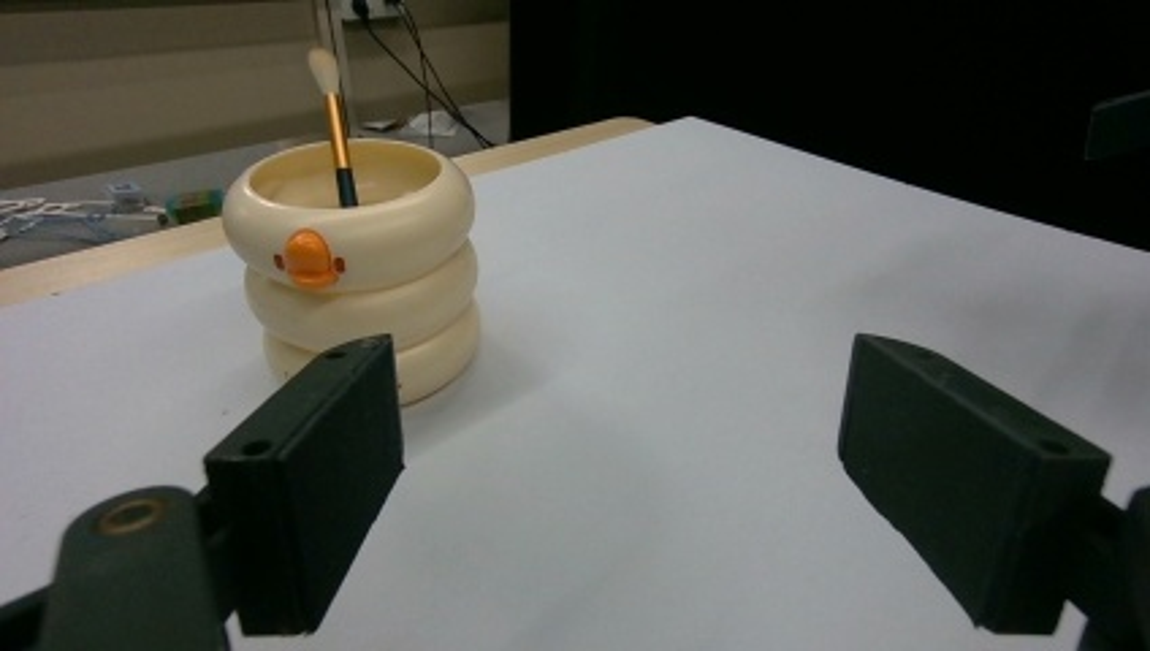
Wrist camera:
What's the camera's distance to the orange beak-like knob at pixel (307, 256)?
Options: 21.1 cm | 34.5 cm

21.1 cm

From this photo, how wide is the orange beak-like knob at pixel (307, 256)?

2.1 cm.

